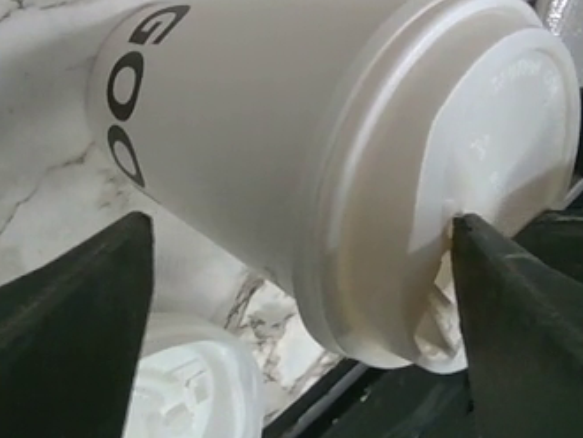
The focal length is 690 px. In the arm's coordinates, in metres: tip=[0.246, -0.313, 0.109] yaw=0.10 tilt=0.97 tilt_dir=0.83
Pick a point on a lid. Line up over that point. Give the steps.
Lid: pixel (195, 417)
Where the gripper would land: (301, 229)
Gap right in the picture ~ 0.021 m (measured parallel to the ground, though from here the point appears left of the landing spot)
Gap up in the picture ~ -0.102 m
Picture right, in the arm's axes = (cos(yaw), sin(yaw)) = (cos(0.10), sin(0.10)) = (0.995, 0.100)
Picture up, in the arm's axes = (-sin(yaw), cos(yaw)) = (-0.100, 0.995)
Move = gap right * picture right + gap up * picture up = 0.021 * (0.995, 0.100) + (-0.102) * (-0.100, 0.995) = (0.031, -0.099) m
New position = tip + move = (0.246, -0.313) + (0.031, -0.099) = (0.277, -0.412) m
Distance to move = sqrt(0.031**2 + (-0.099)**2) = 0.104 m
Already lined up (within 0.02 m)? 0.104 >= 0.02, so no
